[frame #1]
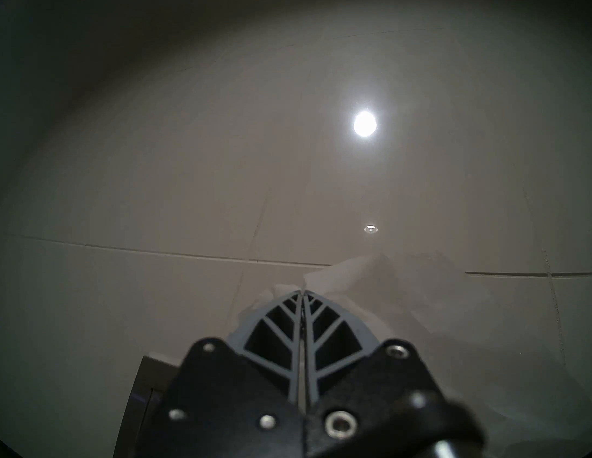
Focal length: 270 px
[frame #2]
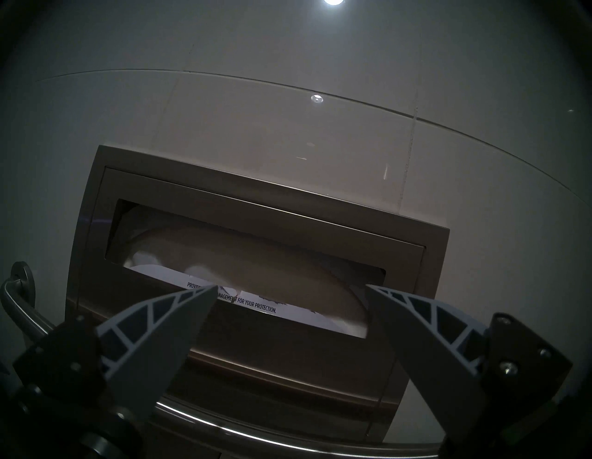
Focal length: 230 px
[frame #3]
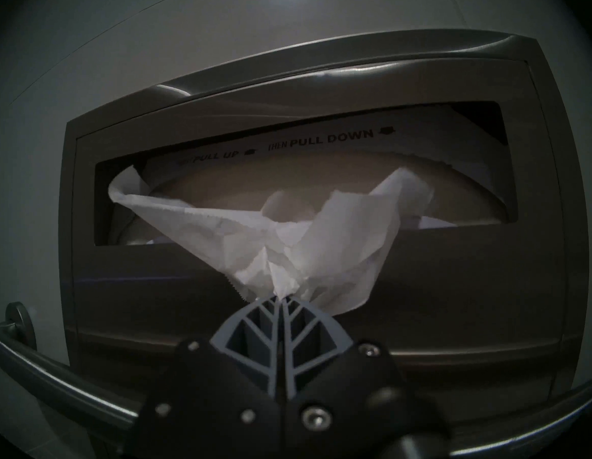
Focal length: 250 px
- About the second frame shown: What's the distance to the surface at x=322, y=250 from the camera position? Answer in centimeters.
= 23.4
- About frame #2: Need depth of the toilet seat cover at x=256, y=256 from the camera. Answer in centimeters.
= 28.0
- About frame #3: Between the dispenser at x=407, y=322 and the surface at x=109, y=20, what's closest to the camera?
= dispenser at x=407, y=322
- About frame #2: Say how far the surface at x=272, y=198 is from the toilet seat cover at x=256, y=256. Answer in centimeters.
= 8.1
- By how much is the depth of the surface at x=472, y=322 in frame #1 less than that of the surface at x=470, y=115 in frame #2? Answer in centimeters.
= 4.7
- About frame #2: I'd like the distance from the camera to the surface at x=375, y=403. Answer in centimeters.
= 22.0
